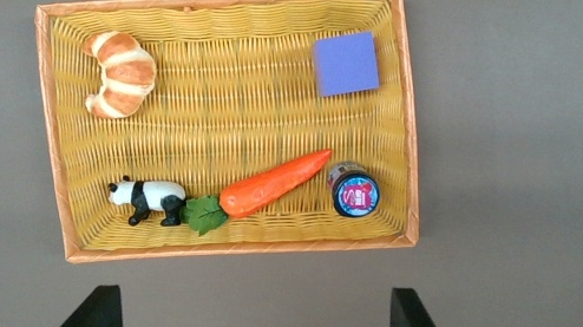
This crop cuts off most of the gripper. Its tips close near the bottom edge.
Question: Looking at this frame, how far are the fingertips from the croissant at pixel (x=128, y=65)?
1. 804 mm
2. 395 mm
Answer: 2

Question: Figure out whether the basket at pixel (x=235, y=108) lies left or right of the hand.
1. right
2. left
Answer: 2

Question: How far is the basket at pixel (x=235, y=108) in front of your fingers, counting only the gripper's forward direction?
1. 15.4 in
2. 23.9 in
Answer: 1

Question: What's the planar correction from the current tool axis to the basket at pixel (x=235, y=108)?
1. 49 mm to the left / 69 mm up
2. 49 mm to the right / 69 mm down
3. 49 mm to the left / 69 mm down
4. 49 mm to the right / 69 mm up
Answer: 1

